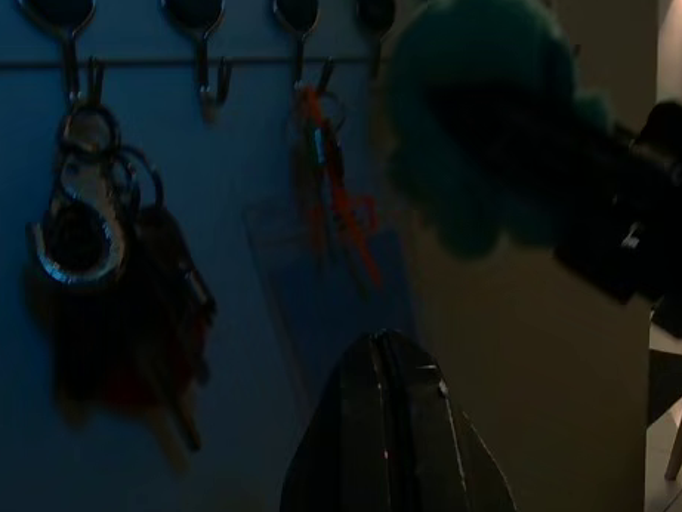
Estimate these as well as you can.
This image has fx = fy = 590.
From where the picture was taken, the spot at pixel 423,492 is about 2.7 in away.
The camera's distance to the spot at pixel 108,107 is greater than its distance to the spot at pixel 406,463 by 3.6 in.
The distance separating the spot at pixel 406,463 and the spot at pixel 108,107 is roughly 5.3 in.
